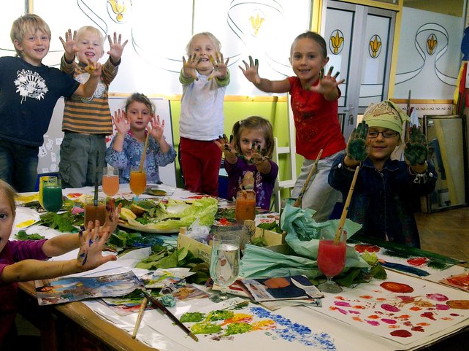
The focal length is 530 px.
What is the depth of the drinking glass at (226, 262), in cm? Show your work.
Edge pixels: (226, 233), (221, 299)
Actual span ≈ 18.5 cm
Apparent span = √((226 - 221)² + (299 - 233)²) = 66 px
Distance = focal length · actual span / apparent span = 530 · 18.5 / 66 = 148.6 cm
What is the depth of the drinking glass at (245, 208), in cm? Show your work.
Edge pixels: (243, 190), (242, 223)
Actual span ≈ 13.8 cm
Apparent span = √((243 - 242)² + (223 - 190)²) = 33 px
Distance = focal length · actual span / apparent span = 530 · 13.8 / 33 = 221.6 cm
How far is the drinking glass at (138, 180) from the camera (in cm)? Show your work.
Edge pixels: (137, 169), (138, 196)
Actual span ≈ 13.4 cm
Apparent span = √((138 - 137)² + (196 - 169)²) = 27 px
Distance = focal length · actual span / apparent span = 530 · 13.4 / 27 = 263.0 cm
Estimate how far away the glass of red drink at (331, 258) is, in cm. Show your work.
Edge pixels: (336, 231), (332, 293)
Actual span ≈ 17.7 cm
Apparent span = √((336 - 332)² + (293 - 231)²) = 62 px
Distance = focal length · actual span / apparent span = 530 · 17.7 / 62 = 151.3 cm
